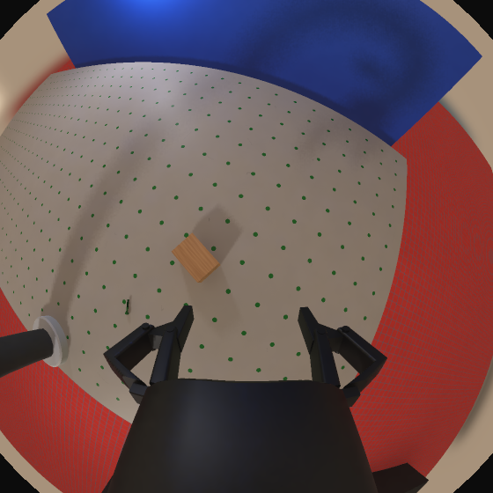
In this image, is the block located at (195,258) less than 2 inches from the tips of the fingers? Yes or no? -> No.
I want to know how far the spot at (261,165) is from the camera. (in inches) -> 11
aligned with the spot at (261,165) within 2 inches? Yes or no? -> No.
In the gripper's own coordinates, how far up or down is the spot at (147,160) from its approach axis? (in inches) Positive means down. -> -5
How far does the camera sit from the spot at (108,371)? (in inches) -> 8
how far in front of the tool tip is the spot at (147,160), along the approach
(in inches) -> 8
